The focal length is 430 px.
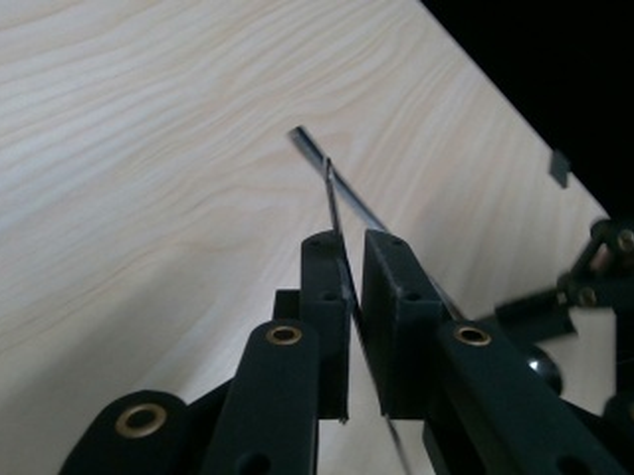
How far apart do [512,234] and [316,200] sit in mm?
160

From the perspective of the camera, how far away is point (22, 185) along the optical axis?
0.135 m

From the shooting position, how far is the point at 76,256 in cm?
13.5

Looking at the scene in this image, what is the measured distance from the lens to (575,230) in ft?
1.146

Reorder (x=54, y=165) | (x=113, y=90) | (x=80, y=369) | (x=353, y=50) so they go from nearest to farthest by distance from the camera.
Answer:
1. (x=80, y=369)
2. (x=54, y=165)
3. (x=113, y=90)
4. (x=353, y=50)

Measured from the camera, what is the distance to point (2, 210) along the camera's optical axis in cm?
12.9

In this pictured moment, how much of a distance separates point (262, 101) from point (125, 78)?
0.064 m

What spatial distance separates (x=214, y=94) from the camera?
19.7 cm

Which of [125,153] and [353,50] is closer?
[125,153]

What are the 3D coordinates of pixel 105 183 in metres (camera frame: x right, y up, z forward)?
(-0.074, 0.019, 0.150)

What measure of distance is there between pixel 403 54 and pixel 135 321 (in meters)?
0.270

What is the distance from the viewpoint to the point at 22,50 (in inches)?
6.06

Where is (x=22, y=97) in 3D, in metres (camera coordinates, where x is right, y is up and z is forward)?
(-0.102, 0.048, 0.147)

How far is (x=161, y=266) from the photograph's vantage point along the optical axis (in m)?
0.149

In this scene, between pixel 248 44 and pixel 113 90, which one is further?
pixel 248 44

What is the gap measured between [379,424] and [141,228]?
4.62 inches

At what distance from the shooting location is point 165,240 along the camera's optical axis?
0.504 ft

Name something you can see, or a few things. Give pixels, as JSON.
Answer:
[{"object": "thin spoon handle", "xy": [329, 198]}]
